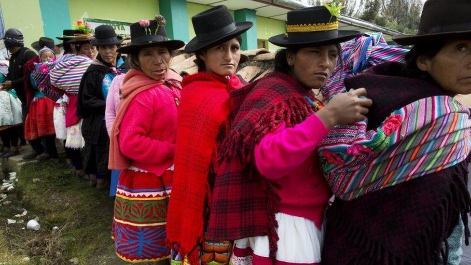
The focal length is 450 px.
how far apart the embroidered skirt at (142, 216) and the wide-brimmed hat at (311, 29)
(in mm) It's about 1413 mm.
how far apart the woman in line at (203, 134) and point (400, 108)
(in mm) It's about 858 mm.
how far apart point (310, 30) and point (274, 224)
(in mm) It's about 770 mm.
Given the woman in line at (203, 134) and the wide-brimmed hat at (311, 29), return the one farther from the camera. The woman in line, I'd say.
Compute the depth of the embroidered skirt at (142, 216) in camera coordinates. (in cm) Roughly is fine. About 251 cm from the camera.
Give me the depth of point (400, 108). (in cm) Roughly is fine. I'd estimate 154 cm.
